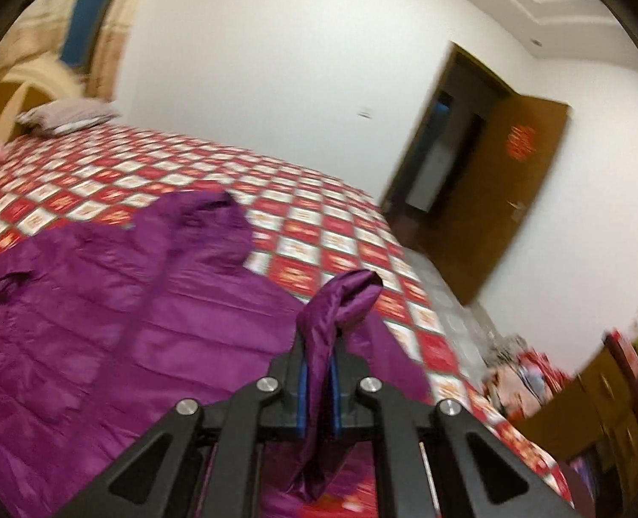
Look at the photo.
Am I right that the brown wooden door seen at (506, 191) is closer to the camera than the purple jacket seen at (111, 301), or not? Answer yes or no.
No
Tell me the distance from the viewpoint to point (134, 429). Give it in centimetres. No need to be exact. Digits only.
15
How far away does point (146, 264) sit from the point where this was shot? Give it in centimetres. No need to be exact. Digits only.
32
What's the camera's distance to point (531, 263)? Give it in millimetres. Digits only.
1457
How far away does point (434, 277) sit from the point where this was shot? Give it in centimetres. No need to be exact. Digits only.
227
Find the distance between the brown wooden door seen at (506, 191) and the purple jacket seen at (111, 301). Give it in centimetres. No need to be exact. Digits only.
240
